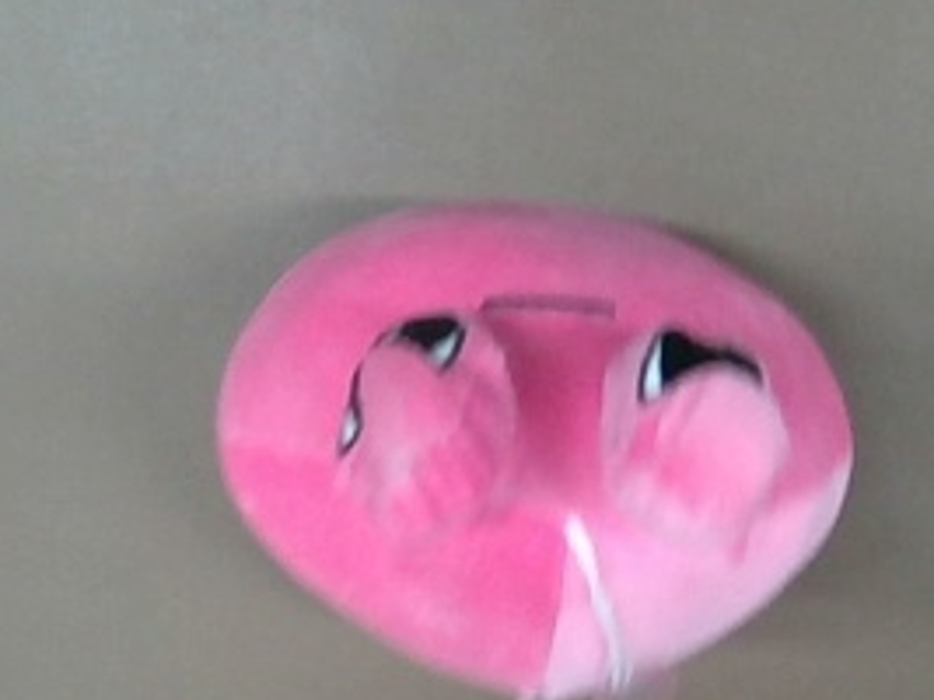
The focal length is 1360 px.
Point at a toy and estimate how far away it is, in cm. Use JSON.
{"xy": [529, 449], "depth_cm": 33.6}
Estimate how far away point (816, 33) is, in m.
0.454
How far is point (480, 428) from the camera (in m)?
0.305
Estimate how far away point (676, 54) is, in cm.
45.6
